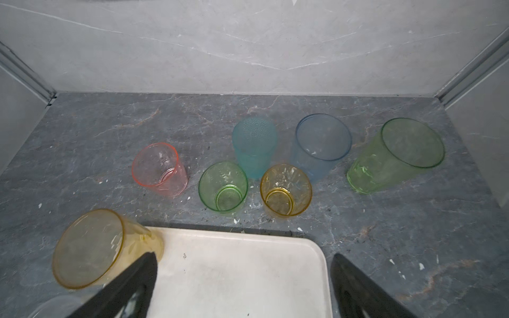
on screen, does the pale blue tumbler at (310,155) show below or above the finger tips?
above

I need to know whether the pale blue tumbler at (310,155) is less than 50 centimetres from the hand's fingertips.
yes

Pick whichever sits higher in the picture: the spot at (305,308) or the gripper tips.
the gripper tips

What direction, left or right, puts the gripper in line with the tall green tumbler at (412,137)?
right

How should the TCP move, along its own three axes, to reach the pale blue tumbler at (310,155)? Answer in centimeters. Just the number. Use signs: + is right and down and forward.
(9.1, 2.1, 17.0)

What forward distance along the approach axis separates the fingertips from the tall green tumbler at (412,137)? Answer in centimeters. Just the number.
20.9

